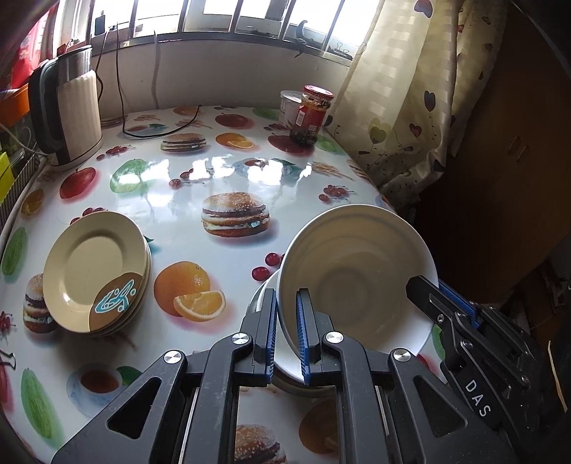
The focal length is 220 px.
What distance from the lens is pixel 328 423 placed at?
0.530 feet

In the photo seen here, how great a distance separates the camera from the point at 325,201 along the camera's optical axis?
360 millimetres

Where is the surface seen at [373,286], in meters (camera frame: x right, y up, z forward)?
(0.071, -0.037, 0.161)

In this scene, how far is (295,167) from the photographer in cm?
40.0

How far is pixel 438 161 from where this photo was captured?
50.9 centimetres

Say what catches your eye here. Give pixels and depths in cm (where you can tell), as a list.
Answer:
- electric kettle (68, 111)
- red-lidded jar (312, 114): 40.3 cm
- table (171, 200): 28.0 cm

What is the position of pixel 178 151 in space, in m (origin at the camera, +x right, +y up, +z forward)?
(-0.195, 0.163, 0.351)

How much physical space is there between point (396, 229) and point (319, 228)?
5.9 cm

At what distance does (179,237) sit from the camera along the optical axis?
0.816 feet

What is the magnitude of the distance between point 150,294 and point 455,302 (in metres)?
0.267

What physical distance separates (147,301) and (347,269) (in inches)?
7.84

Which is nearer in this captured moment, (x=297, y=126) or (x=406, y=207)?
(x=297, y=126)

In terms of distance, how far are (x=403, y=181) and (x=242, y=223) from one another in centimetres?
52.9

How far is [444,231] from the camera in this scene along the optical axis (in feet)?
2.680

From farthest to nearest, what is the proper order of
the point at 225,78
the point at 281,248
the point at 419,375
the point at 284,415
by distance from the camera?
the point at 225,78
the point at 281,248
the point at 284,415
the point at 419,375

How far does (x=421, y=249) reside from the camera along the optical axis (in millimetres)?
136

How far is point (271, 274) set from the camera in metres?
0.253

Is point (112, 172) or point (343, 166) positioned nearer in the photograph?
point (112, 172)
